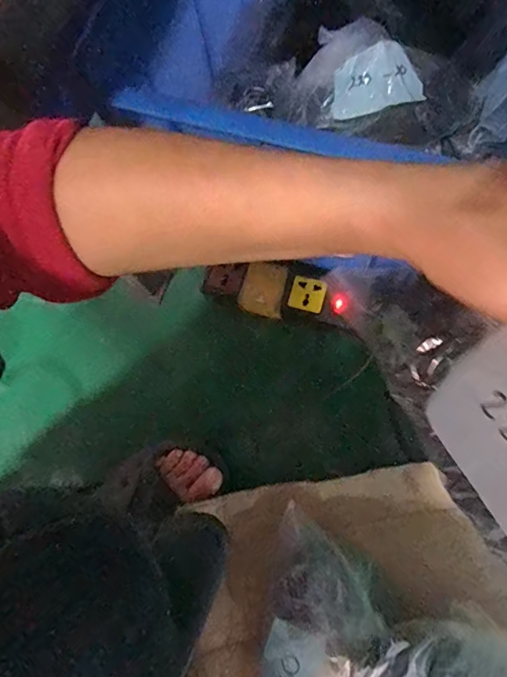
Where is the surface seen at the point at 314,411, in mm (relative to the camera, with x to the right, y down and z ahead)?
(73, 86, 572)

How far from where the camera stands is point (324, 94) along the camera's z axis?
0.499 meters

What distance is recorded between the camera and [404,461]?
1.731ft

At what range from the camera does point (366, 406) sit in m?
0.551

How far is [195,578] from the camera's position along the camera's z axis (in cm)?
40.1

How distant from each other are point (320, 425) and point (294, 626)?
199mm

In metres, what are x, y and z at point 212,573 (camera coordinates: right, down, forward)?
(-0.033, 0.191, 0.408)

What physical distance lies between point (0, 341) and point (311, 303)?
1.278 feet

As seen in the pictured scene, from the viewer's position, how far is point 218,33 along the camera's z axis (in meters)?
0.545

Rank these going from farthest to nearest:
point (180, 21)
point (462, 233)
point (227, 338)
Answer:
point (227, 338) > point (180, 21) > point (462, 233)

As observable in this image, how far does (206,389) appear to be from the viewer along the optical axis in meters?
0.607

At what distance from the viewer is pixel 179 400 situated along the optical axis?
61.0 cm

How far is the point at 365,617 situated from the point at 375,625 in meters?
0.011

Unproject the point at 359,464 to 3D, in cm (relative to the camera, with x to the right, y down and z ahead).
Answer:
(11.9, 14.0, 53.7)

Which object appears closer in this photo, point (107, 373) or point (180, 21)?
point (180, 21)

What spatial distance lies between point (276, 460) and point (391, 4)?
24.36 inches

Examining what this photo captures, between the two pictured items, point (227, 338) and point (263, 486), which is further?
point (227, 338)

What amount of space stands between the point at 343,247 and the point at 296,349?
40.2 cm

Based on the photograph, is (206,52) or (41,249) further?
(206,52)

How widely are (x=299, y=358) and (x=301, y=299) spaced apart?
7.2 centimetres

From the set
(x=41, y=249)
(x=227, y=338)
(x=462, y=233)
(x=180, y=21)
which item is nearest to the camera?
(x=462, y=233)

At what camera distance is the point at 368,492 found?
53.4cm

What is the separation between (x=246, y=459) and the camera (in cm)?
58.1
